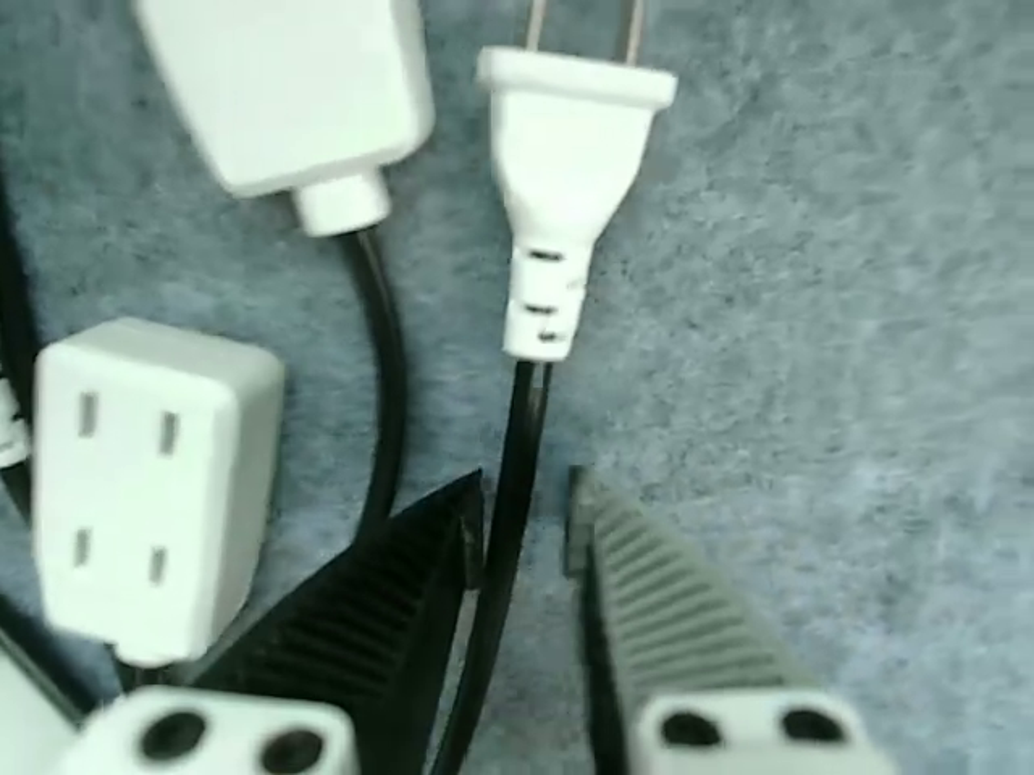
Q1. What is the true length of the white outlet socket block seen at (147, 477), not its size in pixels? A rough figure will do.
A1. Approximately 5 centimeters.

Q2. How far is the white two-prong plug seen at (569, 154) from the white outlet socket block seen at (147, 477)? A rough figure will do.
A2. That's roughly 7 centimeters.

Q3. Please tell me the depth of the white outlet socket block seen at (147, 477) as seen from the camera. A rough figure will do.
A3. The camera is 10 centimeters from the white outlet socket block seen at (147, 477).

